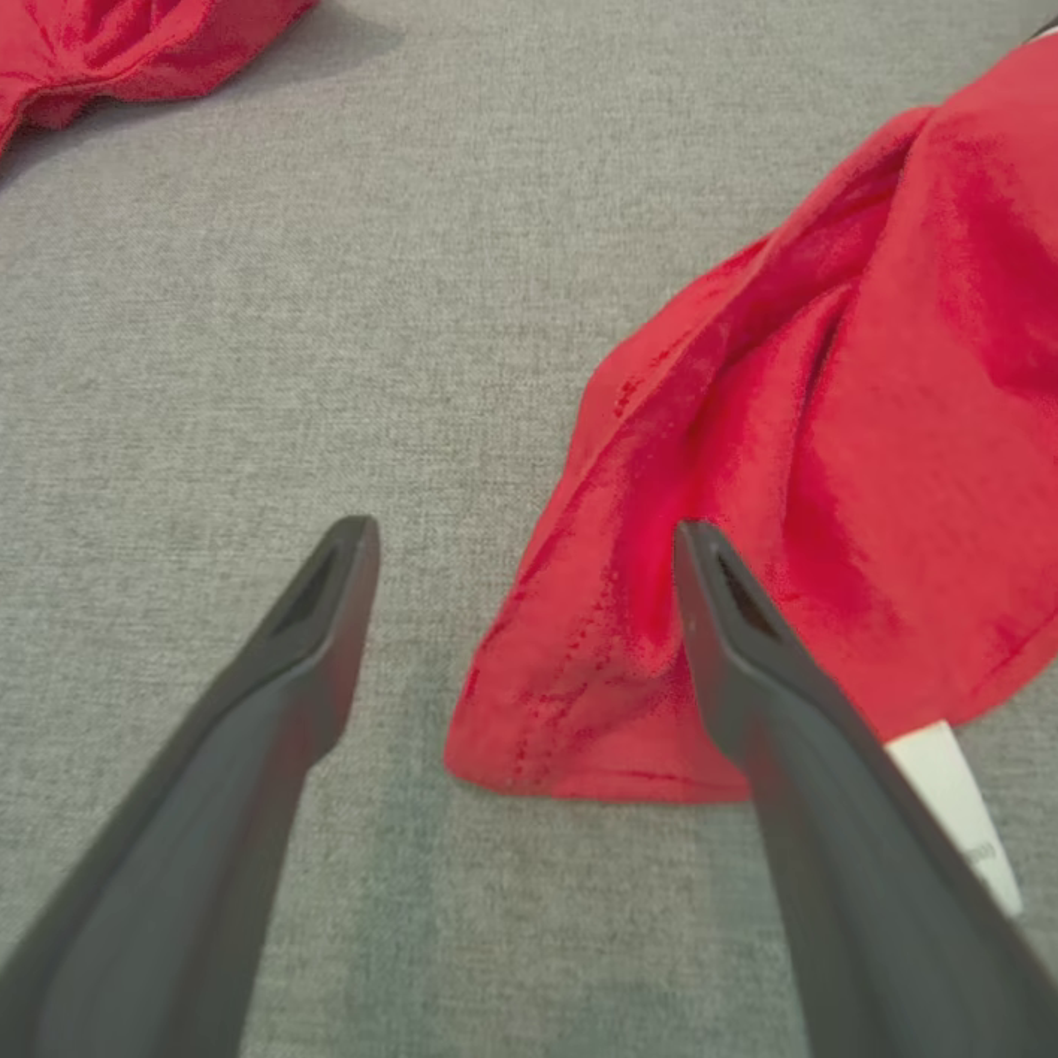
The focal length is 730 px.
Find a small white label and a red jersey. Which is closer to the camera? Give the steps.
Small white label: pixel (958, 797), depth ≈ 11.5 cm
Red jersey: pixel (1042, 332), depth ≈ 14.3 cm
Comparison: 11.5 < 14.3
Closer to the camera: small white label
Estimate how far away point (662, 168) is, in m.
0.199
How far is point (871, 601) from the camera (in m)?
0.126
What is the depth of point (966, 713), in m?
0.122
